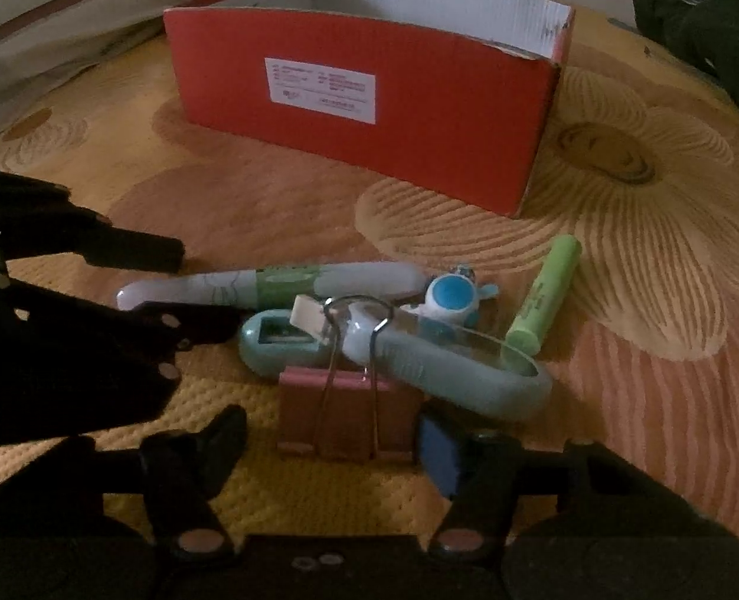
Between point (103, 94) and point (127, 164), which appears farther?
point (103, 94)

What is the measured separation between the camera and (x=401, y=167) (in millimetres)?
273

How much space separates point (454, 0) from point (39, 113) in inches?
20.10

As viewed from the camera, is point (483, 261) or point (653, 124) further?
point (653, 124)

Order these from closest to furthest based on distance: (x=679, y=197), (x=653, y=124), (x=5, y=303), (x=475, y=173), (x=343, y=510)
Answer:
1. (x=5, y=303)
2. (x=343, y=510)
3. (x=475, y=173)
4. (x=679, y=197)
5. (x=653, y=124)

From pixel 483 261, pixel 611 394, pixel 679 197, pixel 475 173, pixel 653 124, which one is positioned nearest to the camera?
pixel 611 394

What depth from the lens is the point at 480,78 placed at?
20.3cm

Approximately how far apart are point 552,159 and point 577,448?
0.889 ft

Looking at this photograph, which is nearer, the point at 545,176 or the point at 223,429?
the point at 223,429

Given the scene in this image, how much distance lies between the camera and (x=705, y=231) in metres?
0.25

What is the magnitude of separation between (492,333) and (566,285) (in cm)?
4.8

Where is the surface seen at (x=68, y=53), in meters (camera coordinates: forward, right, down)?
(0.464, -0.436, -0.375)

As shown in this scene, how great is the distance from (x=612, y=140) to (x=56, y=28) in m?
0.75

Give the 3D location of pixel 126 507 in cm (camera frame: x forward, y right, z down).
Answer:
(12.0, -8.1, 7.0)

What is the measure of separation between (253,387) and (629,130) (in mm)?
399

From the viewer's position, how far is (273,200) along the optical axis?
254 mm

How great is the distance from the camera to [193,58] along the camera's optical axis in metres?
0.28

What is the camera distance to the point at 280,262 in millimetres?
217

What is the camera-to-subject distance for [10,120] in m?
0.41

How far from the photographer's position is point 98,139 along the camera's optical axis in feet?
1.06

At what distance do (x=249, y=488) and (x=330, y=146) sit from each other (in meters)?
0.23

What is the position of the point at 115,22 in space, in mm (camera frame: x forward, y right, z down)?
(501, -385, -443)

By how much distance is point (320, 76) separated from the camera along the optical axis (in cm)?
24.6
